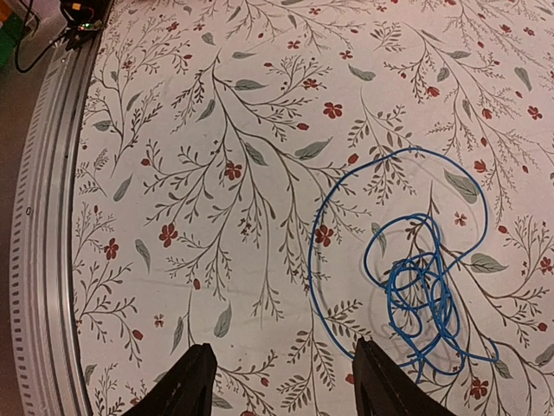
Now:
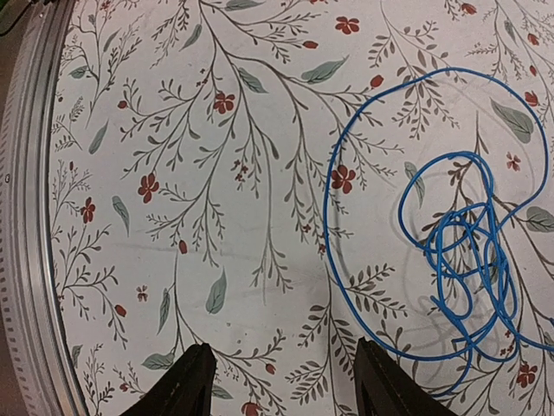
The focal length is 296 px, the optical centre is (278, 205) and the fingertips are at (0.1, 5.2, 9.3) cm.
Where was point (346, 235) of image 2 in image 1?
[325, 278]
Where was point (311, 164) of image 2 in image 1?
[300, 224]
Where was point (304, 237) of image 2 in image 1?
[293, 279]
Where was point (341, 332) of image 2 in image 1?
[321, 352]
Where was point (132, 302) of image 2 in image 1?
[149, 327]
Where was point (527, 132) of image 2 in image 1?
[474, 194]
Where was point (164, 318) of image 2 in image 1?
[177, 341]
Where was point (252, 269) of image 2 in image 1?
[252, 302]
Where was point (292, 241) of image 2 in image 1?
[284, 282]
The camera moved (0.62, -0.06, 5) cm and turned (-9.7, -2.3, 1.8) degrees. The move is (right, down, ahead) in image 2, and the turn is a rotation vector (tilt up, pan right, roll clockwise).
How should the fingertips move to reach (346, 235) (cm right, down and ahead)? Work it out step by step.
Same point in image 1: (325, 278)
Lens distortion: too large to triangulate
Depth ≈ 14.8 cm
Right of the camera = (x − centre x) × depth ÷ focal length = (346 − 278) × 14.8 ÷ 296 = 3.4 cm
Down from the camera = (y − centre y) × depth ÷ focal length = (235 − 205) × 14.8 ÷ 296 = 1.5 cm
Offset = (right, down, depth) − fingertips = (3.4, 1.5, 14.8) − (0.1, 5.2, 9.3) = (3.3, -3.7, 5.5) cm
If I closed now, would that point be between the fingertips? no
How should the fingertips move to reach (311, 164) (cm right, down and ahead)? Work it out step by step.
Same point in image 1: (300, 224)
Lens distortion: small
With the camera's turn undone = (300, 224) rotated by (9.7, 2.3, -1.8) degrees = (312, 173)
Shift in y = 173 − 164 = 9 px, too small to triangulate
Depth ≈ 15.7 cm
Right of the camera = (x − centre x) × depth ÷ focal length = (311 − 278) × 15.7 ÷ 296 = 1.8 cm
Down from the camera = (y − centre y) × depth ÷ focal length = (164 − 205) × 15.7 ÷ 296 = -2.2 cm
Offset = (right, down, depth) − fingertips = (1.8, -2.2, 15.7) − (0.1, 5.2, 9.3) = (1.7, -7.4, 6.4) cm
If I closed now, would that point be between the fingertips? no
